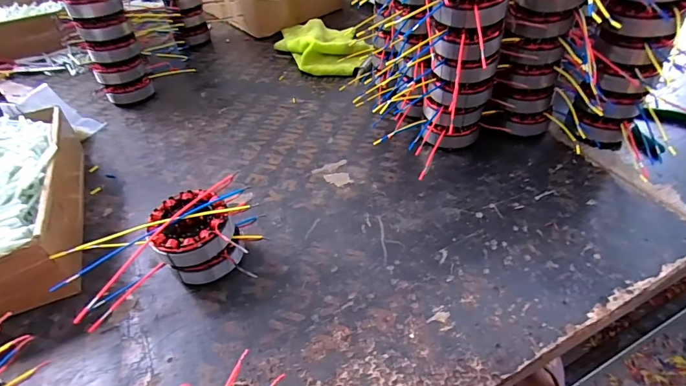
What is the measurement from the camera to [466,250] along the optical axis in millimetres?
466

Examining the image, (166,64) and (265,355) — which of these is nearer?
(265,355)

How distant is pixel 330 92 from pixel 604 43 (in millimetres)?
442

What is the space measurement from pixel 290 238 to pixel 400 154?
0.224m

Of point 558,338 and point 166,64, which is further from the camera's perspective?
point 166,64

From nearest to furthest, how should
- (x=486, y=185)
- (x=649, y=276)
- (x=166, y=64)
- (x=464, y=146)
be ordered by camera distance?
(x=649, y=276), (x=486, y=185), (x=464, y=146), (x=166, y=64)

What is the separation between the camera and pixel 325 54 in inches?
31.85

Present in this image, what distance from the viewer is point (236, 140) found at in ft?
2.190

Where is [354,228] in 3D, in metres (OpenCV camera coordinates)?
(0.014, 0.046, 0.502)

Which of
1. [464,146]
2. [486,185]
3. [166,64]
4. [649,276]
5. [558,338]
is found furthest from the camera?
[166,64]

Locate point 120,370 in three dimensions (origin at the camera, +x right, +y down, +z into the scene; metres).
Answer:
(-0.213, 0.170, 0.377)

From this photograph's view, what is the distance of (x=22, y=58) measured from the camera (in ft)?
2.989

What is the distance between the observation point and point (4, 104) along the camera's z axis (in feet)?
1.933

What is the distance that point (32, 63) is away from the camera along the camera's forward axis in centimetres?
90.1

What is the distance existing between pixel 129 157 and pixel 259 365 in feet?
1.443

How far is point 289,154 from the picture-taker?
24.71 inches

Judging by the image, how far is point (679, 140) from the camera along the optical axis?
1.948 feet

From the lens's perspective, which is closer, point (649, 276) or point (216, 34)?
point (649, 276)

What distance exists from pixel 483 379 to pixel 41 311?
1.543 ft

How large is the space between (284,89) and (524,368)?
627 millimetres

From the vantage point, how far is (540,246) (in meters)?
0.464

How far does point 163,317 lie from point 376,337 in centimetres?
22.8

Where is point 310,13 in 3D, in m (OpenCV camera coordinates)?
(-0.082, -0.452, 0.989)
